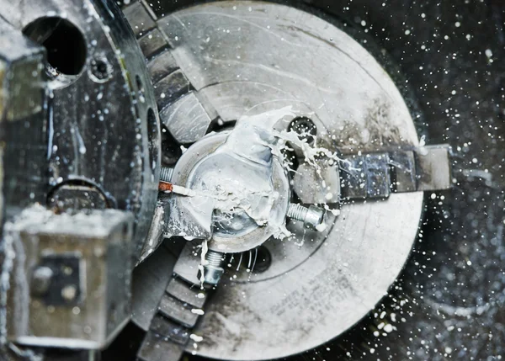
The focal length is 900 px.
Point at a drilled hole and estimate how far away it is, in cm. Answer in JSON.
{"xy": [59, 45], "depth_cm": 61.9}
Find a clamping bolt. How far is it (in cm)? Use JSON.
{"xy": [306, 215], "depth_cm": 56.9}
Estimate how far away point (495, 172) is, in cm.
65.8
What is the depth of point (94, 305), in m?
0.44
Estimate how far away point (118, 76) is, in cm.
48.2
